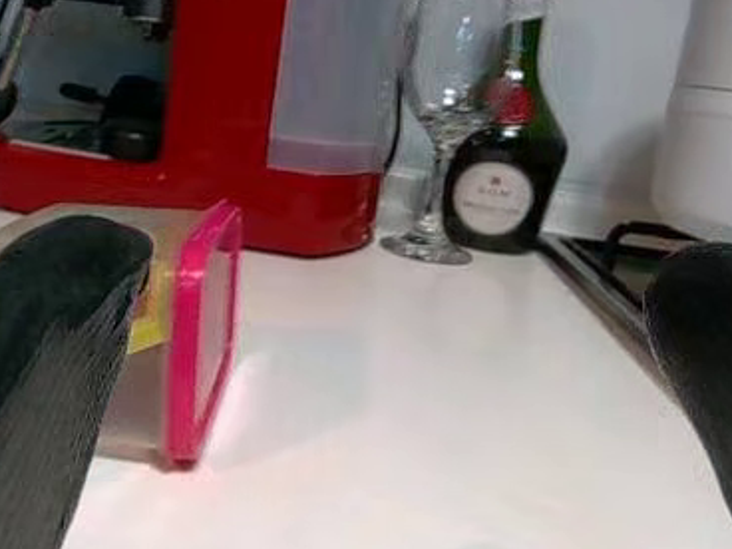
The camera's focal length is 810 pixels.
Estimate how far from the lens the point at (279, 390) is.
The point at (279, 390) sits about 0.305 meters away.
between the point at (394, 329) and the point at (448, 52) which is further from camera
The point at (448, 52) is the farther one.
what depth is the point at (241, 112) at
Roughly 0.483 meters from the viewpoint.
